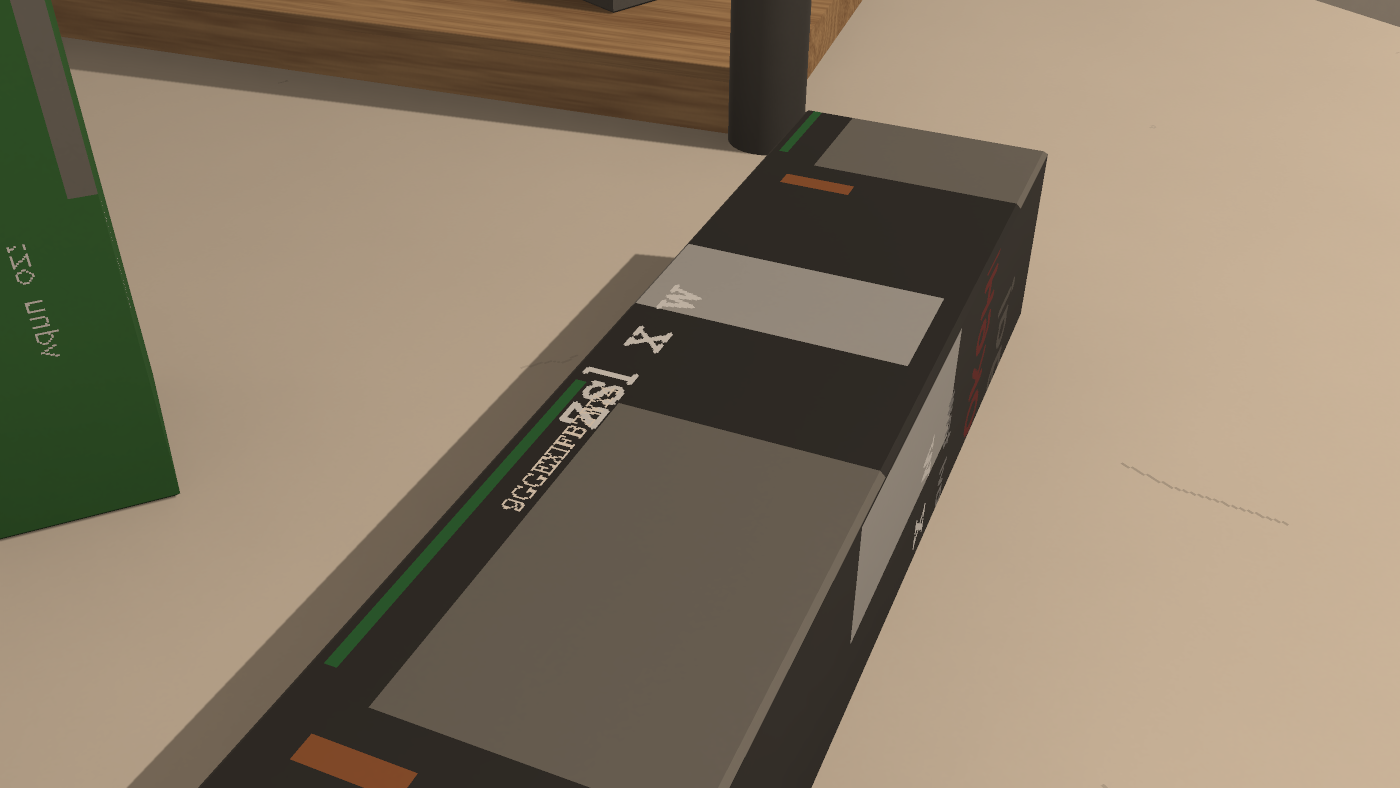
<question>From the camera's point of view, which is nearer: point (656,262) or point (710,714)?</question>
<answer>Point (710,714), I think.</answer>
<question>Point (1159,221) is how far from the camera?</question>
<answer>12.2 inches from the camera.</answer>
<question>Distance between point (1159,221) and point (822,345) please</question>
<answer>Just about 5.7 inches.</answer>
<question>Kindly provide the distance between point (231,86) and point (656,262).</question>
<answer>Around 6.0 inches, point to point.</answer>
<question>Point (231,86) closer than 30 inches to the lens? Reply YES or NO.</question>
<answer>YES</answer>
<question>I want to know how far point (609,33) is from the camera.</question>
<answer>Somewhere near 14.4 inches.</answer>
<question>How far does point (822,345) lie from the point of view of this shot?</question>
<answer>Around 7.8 inches.</answer>
